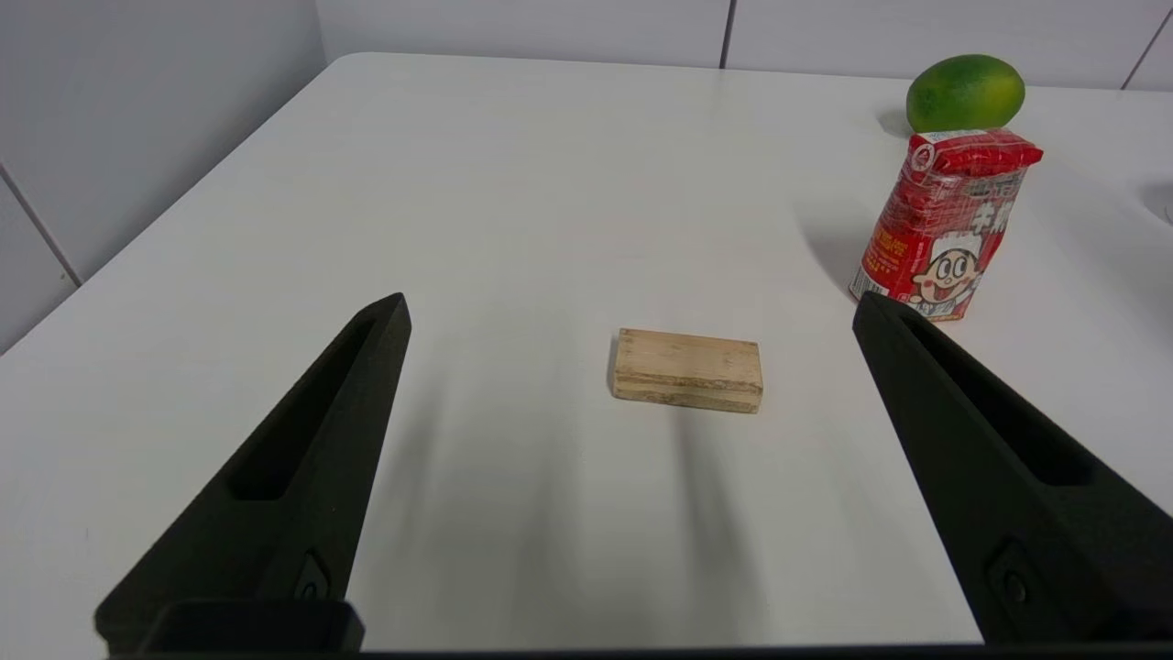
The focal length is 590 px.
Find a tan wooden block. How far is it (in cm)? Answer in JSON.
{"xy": [678, 369], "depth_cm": 24.1}
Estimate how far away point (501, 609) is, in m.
0.181
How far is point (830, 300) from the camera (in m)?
0.306
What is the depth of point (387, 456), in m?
0.221
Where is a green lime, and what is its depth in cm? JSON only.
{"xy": [967, 93], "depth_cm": 42.9}
